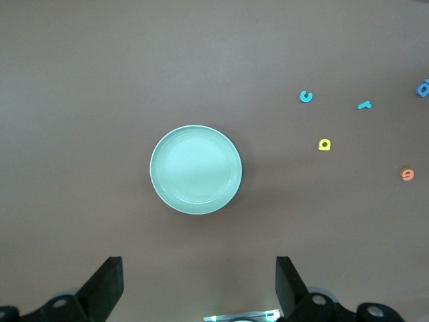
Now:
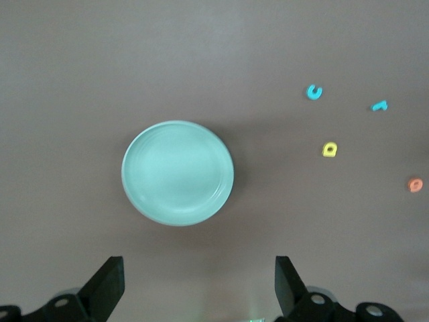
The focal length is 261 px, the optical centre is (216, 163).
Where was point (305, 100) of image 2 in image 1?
[299, 104]
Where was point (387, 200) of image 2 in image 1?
[382, 189]
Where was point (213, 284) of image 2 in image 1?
[229, 272]
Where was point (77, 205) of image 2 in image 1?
[113, 199]
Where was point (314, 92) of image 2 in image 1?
[305, 97]
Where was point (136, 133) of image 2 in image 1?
[161, 136]
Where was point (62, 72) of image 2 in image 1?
[105, 91]
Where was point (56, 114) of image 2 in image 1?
[99, 124]
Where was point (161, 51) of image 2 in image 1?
[180, 71]
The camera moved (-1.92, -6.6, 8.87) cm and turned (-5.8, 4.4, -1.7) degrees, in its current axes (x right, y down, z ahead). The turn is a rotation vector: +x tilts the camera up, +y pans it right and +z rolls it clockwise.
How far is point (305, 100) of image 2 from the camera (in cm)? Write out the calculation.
Match in image 1: (299, 104)
Lens distortion: small
With the camera's turn undone = (299, 104) rotated by (5.8, -4.4, 1.7) degrees = (281, 79)
Shift in x = 281 - 305 = -24 px
Pixels from centre = 281 - 216 = 65 px
Depth = (focal length × move right - pixels from centre × move ahead) / shift = (261 × (-1.92) - 65 × 8.87) / (-24) = (-501.12 - 576.55) / (-24) = -1077.67 / (-24) = 44.9 cm
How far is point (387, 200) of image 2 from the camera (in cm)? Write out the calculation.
Match in image 1: (382, 189)
Lens distortion: small
With the camera's turn undone = (382, 189) rotated by (5.8, -4.4, 1.7) degrees = (354, 166)
Shift in y = 166 - 200 = -34 px
Pixels from centre = 166 - 163 = 3 px
Depth = (focal length × move down - pixels from centre × move ahead) / shift = (261 × (-6.6) - 3 × 8.87) / (-34) = (-1722.6 - 26.61) / (-34) = -1749.21 / (-34) = 51.4 cm
